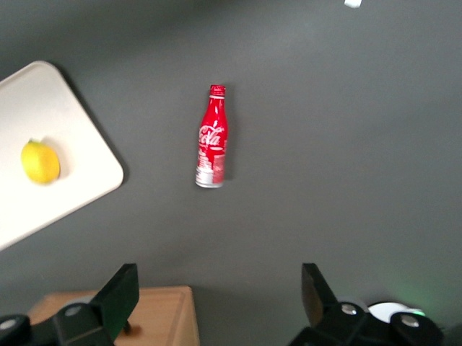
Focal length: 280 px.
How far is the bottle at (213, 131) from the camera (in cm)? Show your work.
Real span ≈ 18.4 cm
Endpoints: (209, 187), (217, 84)
Apparent span = √((217 − 209)² + (187 − 84)²) = 103 px
Distance from the camera = focal length × real span / apparent span = 280 × 18.4 / 103 = 50.0 cm
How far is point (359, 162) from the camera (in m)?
0.535
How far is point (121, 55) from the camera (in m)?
0.481
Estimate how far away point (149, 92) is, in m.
0.497
